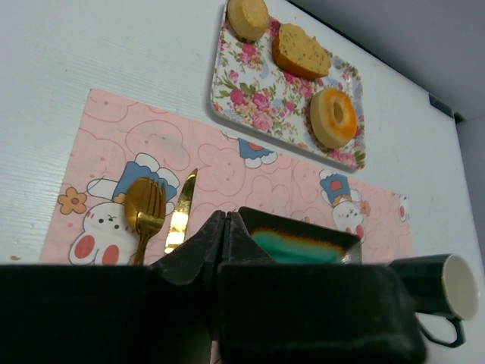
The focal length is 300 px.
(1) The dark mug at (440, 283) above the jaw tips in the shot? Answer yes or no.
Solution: No
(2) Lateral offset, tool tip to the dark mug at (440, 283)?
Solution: Right 26 centimetres
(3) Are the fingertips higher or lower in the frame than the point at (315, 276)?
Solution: Higher
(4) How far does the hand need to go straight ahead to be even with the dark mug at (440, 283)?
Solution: 6 centimetres
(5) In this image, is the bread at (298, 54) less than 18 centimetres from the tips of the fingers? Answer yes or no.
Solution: No
